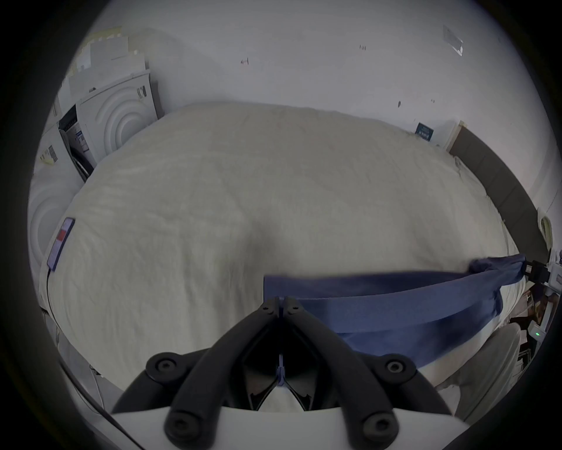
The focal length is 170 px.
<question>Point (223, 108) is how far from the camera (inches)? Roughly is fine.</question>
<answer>about 26 in</answer>
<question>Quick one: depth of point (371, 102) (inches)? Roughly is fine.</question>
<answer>about 29 in</answer>
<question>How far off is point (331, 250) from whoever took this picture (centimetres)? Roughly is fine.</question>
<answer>about 24 cm</answer>
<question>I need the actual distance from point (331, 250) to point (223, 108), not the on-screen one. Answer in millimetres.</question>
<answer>about 822 mm</answer>
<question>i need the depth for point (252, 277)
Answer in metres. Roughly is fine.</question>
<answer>about 0.21 m</answer>
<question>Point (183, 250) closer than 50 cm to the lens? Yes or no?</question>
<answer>yes</answer>
